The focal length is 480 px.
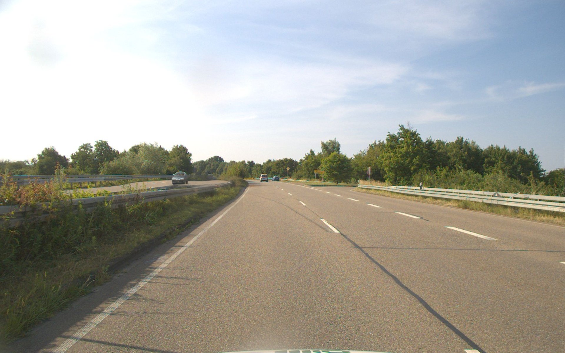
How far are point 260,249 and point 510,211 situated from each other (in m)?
14.1

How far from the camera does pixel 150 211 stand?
13.8m

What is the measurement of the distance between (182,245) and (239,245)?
48.3 inches

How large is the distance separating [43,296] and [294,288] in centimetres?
306

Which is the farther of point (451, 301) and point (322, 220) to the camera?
point (322, 220)

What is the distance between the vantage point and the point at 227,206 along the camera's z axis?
2268cm

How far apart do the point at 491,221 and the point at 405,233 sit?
5.59 m

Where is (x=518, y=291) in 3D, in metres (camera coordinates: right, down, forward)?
(3.15, 1.53, 6.46)

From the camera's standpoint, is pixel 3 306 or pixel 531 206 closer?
pixel 3 306

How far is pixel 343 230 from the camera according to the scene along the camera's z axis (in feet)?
43.1

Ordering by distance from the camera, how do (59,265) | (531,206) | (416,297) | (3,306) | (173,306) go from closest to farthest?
(3,306), (173,306), (416,297), (59,265), (531,206)

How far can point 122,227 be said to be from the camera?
10941 millimetres

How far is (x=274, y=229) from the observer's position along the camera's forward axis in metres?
13.5

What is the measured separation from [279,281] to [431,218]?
38.9 feet

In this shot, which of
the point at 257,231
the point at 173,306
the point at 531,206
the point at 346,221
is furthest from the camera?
the point at 531,206

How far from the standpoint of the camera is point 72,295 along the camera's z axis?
18.6 feet

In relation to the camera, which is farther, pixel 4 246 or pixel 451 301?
pixel 4 246

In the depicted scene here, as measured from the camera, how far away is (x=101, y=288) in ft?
21.0

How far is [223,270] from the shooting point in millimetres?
7662

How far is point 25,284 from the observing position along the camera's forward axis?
567cm

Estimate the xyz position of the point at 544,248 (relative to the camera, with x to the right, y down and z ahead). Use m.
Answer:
(5.66, 1.57, 10.43)

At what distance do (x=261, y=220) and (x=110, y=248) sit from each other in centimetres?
821

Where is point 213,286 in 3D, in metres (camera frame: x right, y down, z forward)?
(-1.02, 1.48, 6.54)
